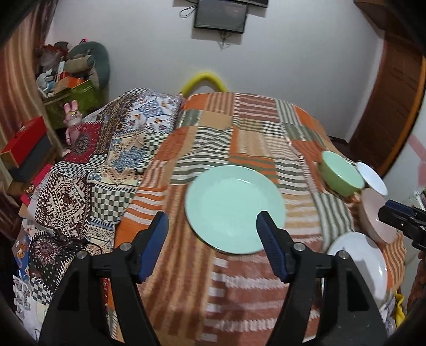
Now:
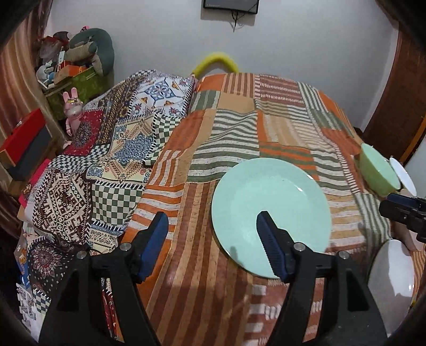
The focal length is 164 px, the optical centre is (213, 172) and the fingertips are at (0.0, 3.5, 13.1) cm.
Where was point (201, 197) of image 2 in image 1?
[180, 195]
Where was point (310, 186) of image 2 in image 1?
[268, 187]
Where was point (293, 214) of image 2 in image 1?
[251, 209]
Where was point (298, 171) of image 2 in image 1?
[259, 175]
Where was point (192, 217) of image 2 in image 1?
[172, 210]
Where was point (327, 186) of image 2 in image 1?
[285, 188]
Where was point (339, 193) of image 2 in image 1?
[297, 193]
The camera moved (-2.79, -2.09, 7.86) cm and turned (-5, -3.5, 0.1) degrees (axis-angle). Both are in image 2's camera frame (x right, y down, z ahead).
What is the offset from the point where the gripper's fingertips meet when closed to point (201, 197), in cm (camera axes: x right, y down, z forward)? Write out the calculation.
In image 1: (180, 195)
Lens distortion: too large to triangulate
Depth by eye ≈ 24.6 cm
Right of the camera = (x - centre x) × depth / focal length = (201 - 213) × 24.6 / 164 = -1.8 cm
Down from the camera = (y - centre y) × depth / focal length = (197 - 172) × 24.6 / 164 = 3.8 cm
Offset = (right, down, depth) - fingertips = (-1.8, 3.8, 24.6) - (0.0, 3.5, 13.1) = (-1.8, 0.3, 11.5) cm
Between the fingers? no
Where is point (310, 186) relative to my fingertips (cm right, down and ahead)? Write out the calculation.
In image 1: (268, 187)
Lens distortion: too large to triangulate
Depth by eye ≈ 23.2 cm
Right of the camera ≈ 15.6 cm
Down from the camera ≈ 2.3 cm
Offset = (right, down, depth) - fingertips = (15.6, 2.3, 23.2) - (0.0, 3.5, 13.1) = (15.6, -1.2, 10.1) cm
Between the fingers? no
